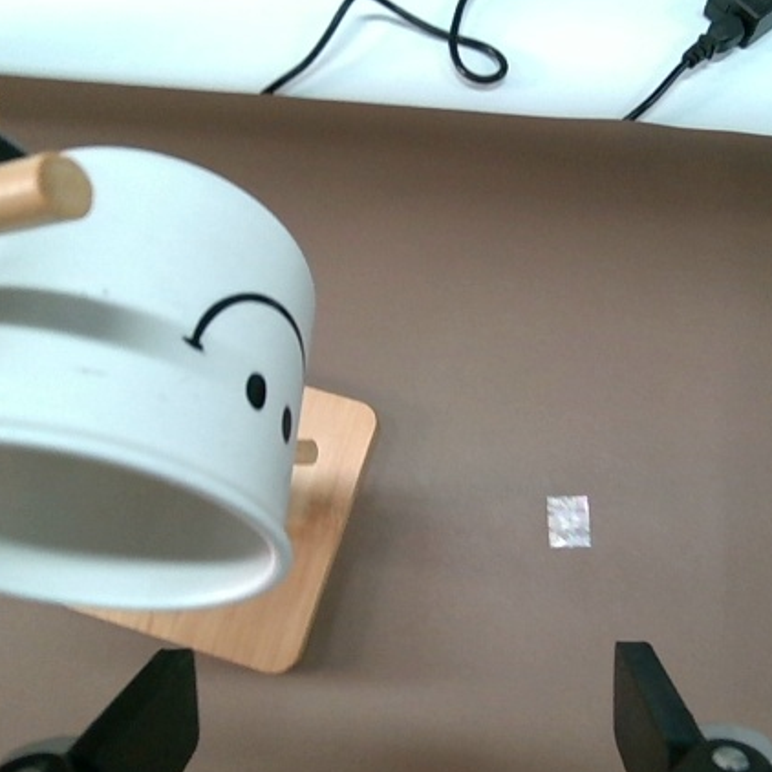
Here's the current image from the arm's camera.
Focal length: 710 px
Question: Operator question: is the cup at column 92, row 445 on the right of the gripper?
1. No 2. Yes
Answer: 1.

Question: How far forward until the jaws are level with the small pale scrap at column 568, row 513?
1. 25 cm 2. 9 cm 3. 15 cm
Answer: 1.

Question: The small pale scrap at column 568, row 513: left or right of the hand?
1. left 2. right
Answer: 2.

Question: Hand frame: the cup at column 92, row 445's up/down offset from the tool axis?
1. up: 6 cm 2. down: 6 cm
Answer: 1.

